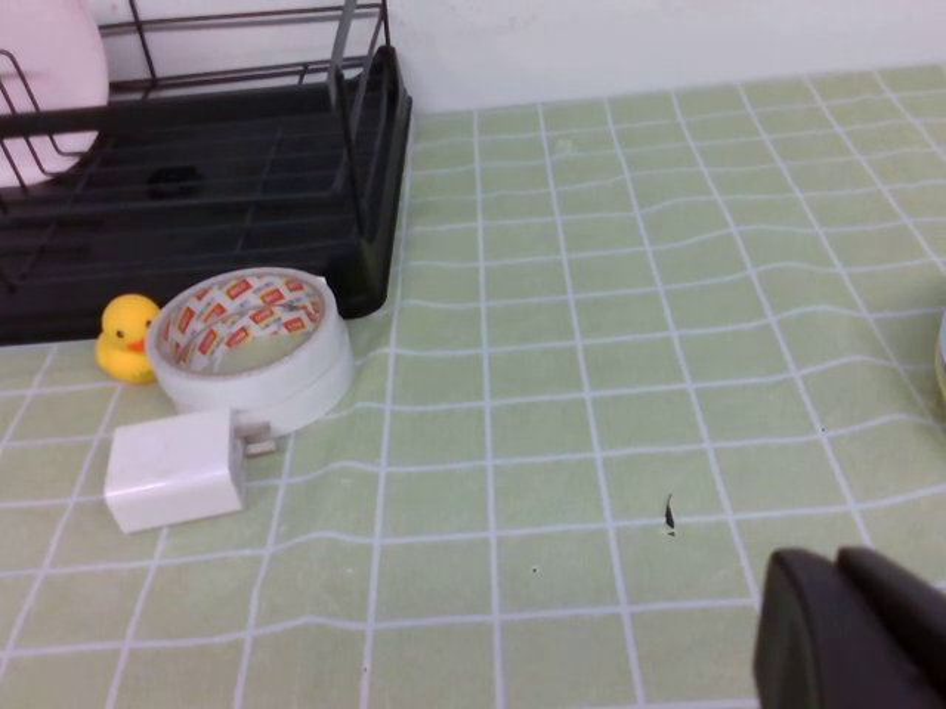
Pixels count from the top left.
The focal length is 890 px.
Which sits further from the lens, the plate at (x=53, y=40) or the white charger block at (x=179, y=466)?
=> the plate
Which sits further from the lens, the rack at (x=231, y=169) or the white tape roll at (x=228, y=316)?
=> the rack
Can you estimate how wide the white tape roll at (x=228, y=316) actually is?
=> 88 mm
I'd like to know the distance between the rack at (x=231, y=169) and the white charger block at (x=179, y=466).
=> 268 mm
